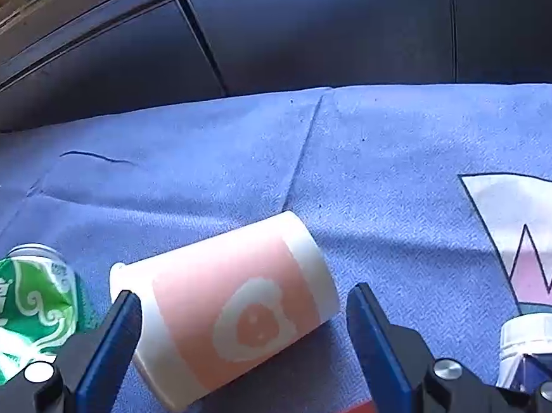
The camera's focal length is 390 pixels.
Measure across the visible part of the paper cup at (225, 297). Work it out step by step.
Physical size ≈ 5.6 cm
Opposite edges: (206, 240), (250, 369)
Size in pixels = sqrt((250 - 206)^2 + (369 - 240)^2) = 136 px
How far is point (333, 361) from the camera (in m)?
0.17
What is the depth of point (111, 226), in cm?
28.1
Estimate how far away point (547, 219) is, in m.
0.15
